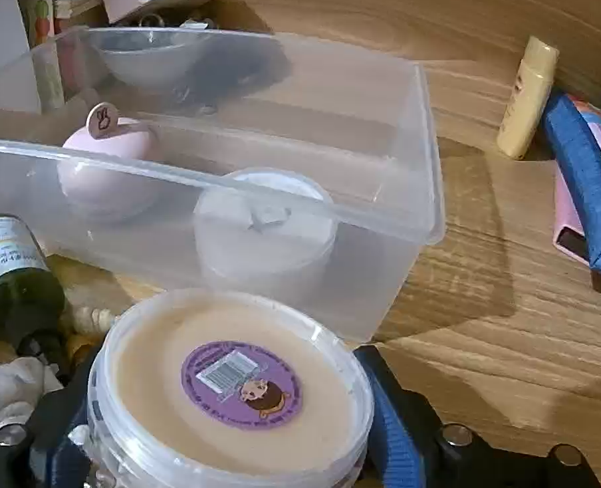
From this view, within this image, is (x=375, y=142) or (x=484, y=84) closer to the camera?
(x=375, y=142)

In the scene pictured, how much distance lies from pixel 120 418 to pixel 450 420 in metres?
0.139

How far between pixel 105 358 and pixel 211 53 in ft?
0.768

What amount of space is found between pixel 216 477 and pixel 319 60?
23.9cm

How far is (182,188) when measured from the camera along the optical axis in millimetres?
133

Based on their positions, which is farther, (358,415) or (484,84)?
(484,84)

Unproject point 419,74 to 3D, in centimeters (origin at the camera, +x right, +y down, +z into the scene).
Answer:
(7.2, -9.7, 21.8)

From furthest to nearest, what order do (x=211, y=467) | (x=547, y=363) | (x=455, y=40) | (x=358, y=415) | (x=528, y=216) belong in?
(x=455, y=40)
(x=528, y=216)
(x=547, y=363)
(x=358, y=415)
(x=211, y=467)

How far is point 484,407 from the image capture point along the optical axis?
0.160 meters

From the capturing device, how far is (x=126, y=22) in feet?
0.936

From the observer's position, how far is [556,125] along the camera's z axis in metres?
0.259

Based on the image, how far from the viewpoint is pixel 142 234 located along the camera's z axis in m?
0.159

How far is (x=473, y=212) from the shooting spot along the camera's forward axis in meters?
0.253

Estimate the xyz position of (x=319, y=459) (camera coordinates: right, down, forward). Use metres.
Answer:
(0.005, 0.041, 0.072)

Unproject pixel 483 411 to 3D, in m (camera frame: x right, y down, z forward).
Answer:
(0.083, 0.072, 0.159)

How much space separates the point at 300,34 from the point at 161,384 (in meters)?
0.339

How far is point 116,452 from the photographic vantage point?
6.3 cm

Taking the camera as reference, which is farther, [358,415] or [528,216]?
[528,216]

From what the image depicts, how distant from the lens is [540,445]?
147 mm

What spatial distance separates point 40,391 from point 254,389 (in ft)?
0.242

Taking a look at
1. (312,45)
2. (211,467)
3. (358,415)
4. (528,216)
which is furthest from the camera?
(528,216)

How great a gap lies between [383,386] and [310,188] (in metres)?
0.123

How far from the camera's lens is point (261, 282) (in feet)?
0.542
